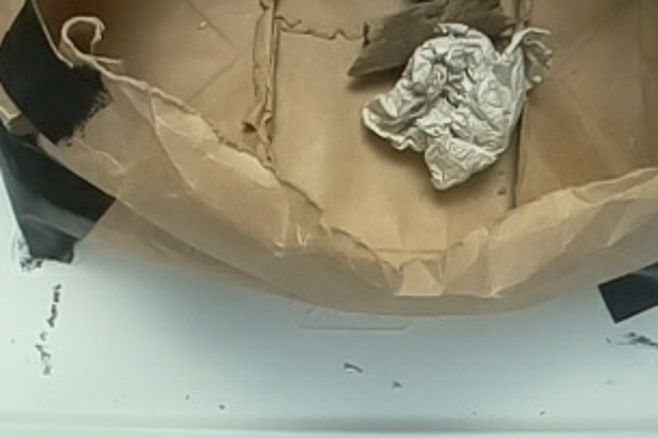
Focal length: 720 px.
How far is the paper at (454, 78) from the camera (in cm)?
26.3
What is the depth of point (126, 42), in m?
0.29
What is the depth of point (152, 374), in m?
0.28
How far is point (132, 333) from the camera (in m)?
0.28
